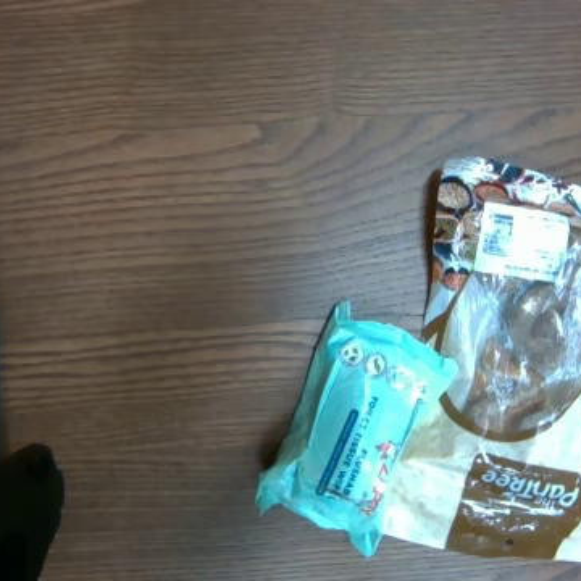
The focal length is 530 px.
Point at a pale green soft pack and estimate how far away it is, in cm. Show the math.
Location: (378, 378)
Edge pixels: (313, 520), (400, 329)
Size in the image = sqrt((400 - 313)^2 + (520 - 329)^2) = 210 px
Actual size: about 11.7 cm
Distance from the camera = focal length * actual size / size in the image = 530 * 11.7 / 210 = 29.5 cm
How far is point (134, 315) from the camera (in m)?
0.316
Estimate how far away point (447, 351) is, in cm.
30.8
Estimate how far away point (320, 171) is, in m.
0.324
